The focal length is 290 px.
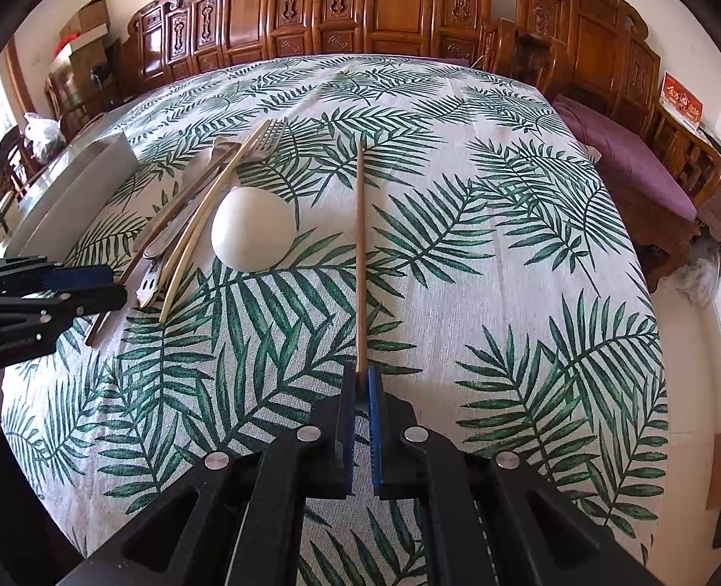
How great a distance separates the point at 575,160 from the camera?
0.799ft

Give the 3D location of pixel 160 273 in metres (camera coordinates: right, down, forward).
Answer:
(-0.130, -0.014, 0.160)

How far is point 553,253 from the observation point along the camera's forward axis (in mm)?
168

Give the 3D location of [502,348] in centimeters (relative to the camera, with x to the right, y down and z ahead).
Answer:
(7.2, 2.8, 13.5)

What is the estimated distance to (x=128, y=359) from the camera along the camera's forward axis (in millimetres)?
134

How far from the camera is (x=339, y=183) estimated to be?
20.5 cm

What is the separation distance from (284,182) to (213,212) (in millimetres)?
59

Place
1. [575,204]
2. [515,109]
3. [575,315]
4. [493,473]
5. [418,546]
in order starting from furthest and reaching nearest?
[515,109], [575,204], [575,315], [418,546], [493,473]

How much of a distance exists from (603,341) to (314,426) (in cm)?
17.1

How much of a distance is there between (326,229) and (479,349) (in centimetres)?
11.4

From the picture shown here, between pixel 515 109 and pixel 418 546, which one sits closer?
pixel 418 546

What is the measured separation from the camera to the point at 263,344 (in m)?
0.140

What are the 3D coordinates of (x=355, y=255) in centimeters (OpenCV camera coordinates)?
(-0.3, -2.1, 16.8)

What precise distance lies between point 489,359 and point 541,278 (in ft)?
0.227

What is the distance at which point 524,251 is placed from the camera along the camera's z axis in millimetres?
168

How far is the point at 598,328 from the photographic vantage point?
13.7cm

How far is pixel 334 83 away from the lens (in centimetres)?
34.8

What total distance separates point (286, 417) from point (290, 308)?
0.057 m

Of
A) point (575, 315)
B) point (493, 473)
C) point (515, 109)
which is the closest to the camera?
point (493, 473)

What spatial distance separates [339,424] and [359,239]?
4.55 inches

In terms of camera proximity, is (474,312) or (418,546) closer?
(418,546)

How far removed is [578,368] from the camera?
0.125 meters

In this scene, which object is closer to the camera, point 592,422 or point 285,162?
point 592,422
